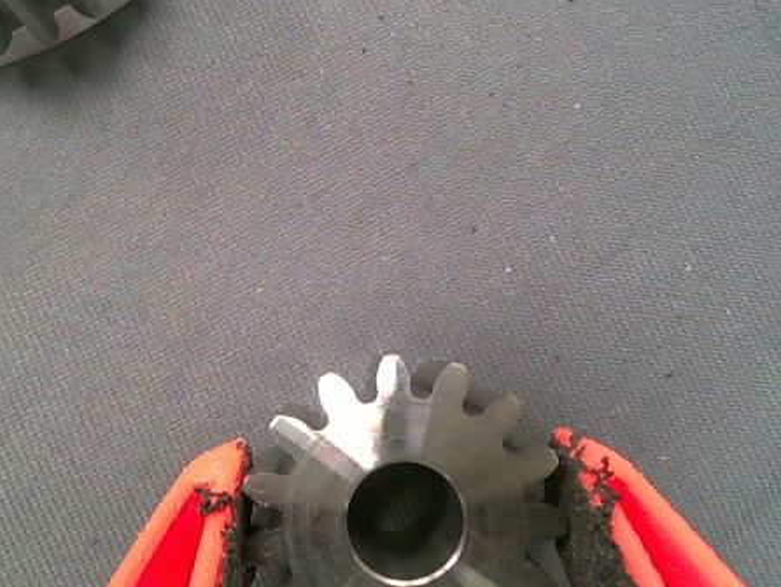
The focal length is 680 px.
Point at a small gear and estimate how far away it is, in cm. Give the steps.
Pixel: (401, 516)
Edges: (254, 523), (564, 523)
Apparent size = 564 − 254 = 310 px
Physical size ≈ 4.0 cm
Depth = focal length × physical size ÷ apparent size = 680 × 4.0 ÷ 310 = 8.8 cm
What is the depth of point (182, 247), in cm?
10.8
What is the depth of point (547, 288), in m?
0.109
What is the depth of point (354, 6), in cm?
11.1
